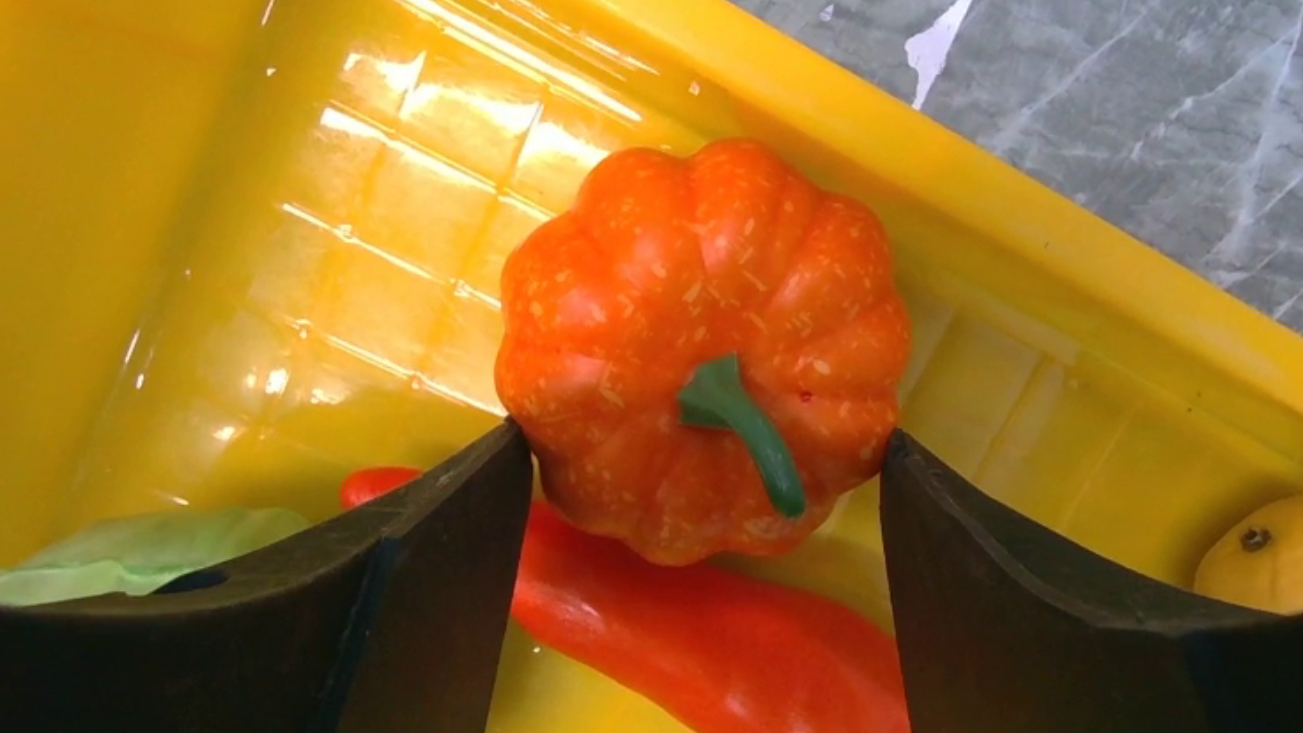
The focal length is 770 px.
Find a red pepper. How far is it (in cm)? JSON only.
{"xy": [749, 654], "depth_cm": 16.8}
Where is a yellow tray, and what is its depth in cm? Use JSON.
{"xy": [291, 112], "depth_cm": 16.8}
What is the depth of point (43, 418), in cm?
15.4
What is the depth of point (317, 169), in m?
0.172
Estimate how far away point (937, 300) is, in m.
0.188
